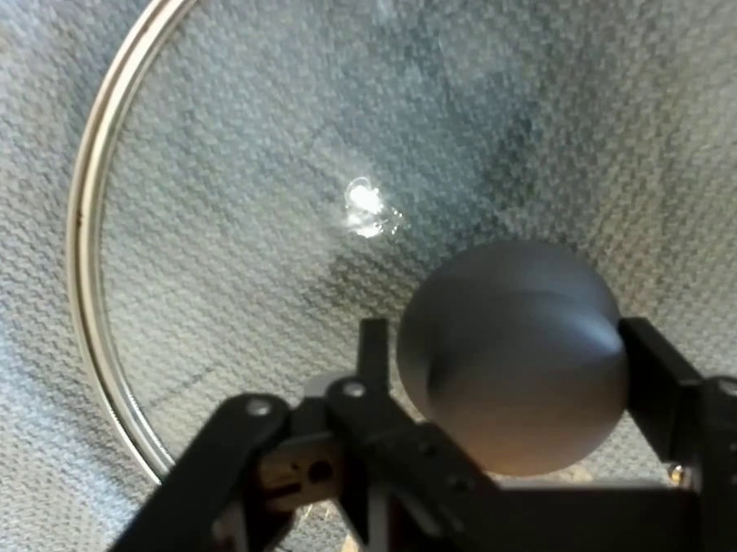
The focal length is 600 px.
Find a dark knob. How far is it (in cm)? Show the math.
Pixel: (514, 368)
Edges: (494, 243), (529, 475)
Apparent span = √((529 − 494)² + (475 − 243)²) = 235 px
Physical span ≈ 6.0 cm
Depth = focal length × physical span / apparent span = 600 × 6.0 / 235 = 15.3 cm
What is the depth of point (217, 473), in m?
0.096
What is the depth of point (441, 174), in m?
0.180
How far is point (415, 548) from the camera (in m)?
0.085
